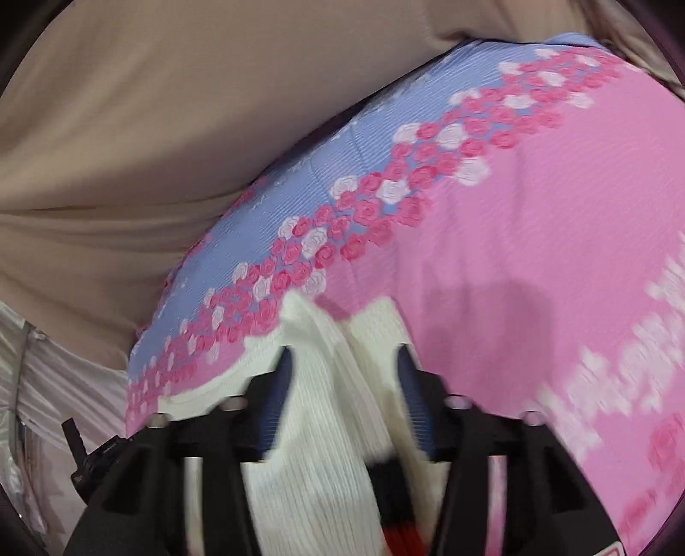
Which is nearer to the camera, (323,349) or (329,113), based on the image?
(323,349)

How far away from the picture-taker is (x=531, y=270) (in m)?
0.134

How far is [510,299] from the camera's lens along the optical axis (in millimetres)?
137

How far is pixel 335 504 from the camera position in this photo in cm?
13.2

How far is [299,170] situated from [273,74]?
0.159 m

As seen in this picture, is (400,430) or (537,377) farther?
(400,430)

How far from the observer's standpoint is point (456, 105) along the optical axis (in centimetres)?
23.2

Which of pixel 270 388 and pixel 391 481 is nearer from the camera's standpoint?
pixel 270 388

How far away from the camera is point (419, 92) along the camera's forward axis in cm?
28.0

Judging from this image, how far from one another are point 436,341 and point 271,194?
0.349 meters

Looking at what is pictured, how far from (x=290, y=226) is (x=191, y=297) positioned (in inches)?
10.20

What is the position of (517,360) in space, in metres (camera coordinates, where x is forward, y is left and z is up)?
(0.119, -0.098, -0.042)

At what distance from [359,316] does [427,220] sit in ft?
0.309

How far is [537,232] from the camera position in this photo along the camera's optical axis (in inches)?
5.48

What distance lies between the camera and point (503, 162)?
175mm

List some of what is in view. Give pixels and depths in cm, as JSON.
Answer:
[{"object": "rose-print cloth", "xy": [534, 235], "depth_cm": 14.0}]

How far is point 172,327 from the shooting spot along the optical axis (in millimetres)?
436

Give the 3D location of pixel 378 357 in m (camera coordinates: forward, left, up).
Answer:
(0.174, -0.024, -0.049)
